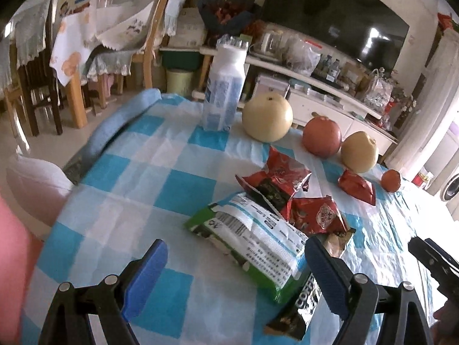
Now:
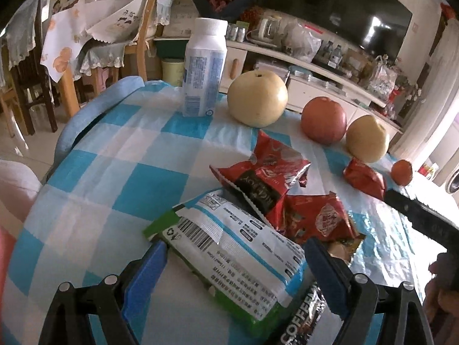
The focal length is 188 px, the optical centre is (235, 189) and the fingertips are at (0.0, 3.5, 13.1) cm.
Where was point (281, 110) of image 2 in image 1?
[287, 128]
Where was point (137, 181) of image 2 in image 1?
[173, 184]
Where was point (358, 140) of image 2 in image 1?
[351, 153]
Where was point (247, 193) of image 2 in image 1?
[265, 195]
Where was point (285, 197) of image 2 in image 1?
[293, 199]
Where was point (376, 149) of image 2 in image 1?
[366, 161]
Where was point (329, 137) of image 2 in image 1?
[326, 152]
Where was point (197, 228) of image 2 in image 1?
[234, 219]
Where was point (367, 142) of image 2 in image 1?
[359, 155]
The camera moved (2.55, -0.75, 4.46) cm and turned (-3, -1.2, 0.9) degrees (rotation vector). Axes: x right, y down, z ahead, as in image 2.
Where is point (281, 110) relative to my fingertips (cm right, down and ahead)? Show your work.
Same point in image 1: (287, 128)
Lens distortion: small
Corrected for the turn = (287, 128) rotated by (3, 1.2, -0.9) degrees = (291, 116)
Disparity in x = 291 − 281 = 10 px
Pixels from centre = 291 − 235 = 56 px
Depth = (focal length × move right − pixels from centre × move ahead) ÷ disparity = (188 × 2.55 − 56 × 4.46) ÷ 10 = (479.4 − 249.76) ÷ 10 = 229.64 ÷ 10 = 23.0 cm
Right of the camera ≈ 6.1 cm
Down from the camera ≈ -10.4 cm
From the fingertips = (right, down, depth) − fingertips = (6.1, -10.4, 23.0) − (0.0, 3.5, 13.1) = (6.1, -13.9, 9.9) cm
Would closing now pinch that exact spot? no
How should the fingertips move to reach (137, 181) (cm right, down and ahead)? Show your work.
Same point in image 1: (173, 184)
Lens distortion: too large to triangulate
Depth by eye ≈ 15.5 cm
Right of the camera ≈ -9.0 cm
Down from the camera ≈ -0.7 cm
From the fingertips = (right, down, depth) − fingertips = (-9.0, -0.7, 15.5) − (0.0, 3.5, 13.1) = (-9.0, -4.2, 2.4) cm
Would closing now pinch that exact spot? no
